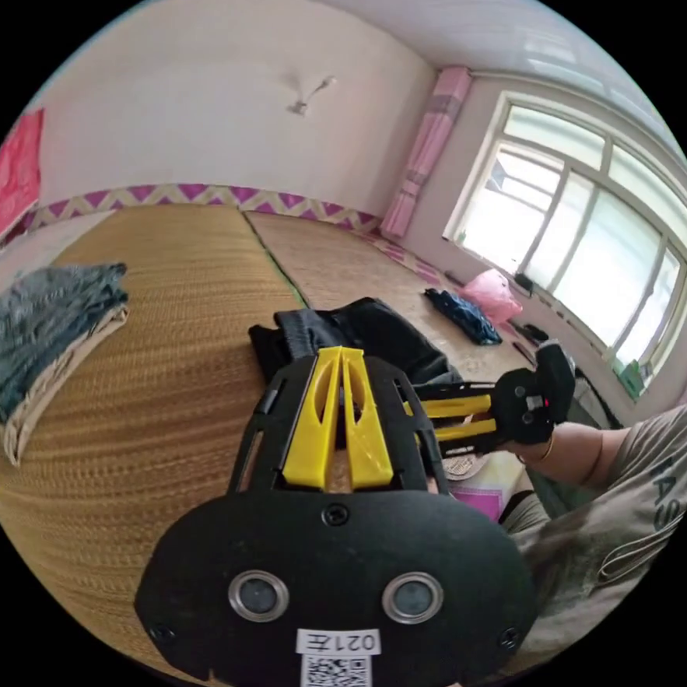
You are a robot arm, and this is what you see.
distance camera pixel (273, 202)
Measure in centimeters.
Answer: About 235.0 cm.
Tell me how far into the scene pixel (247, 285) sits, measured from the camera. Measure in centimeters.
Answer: About 85.9 cm.
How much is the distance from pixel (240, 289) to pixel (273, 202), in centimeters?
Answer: About 221.2 cm.
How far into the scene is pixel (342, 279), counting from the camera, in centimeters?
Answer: About 126.6 cm.
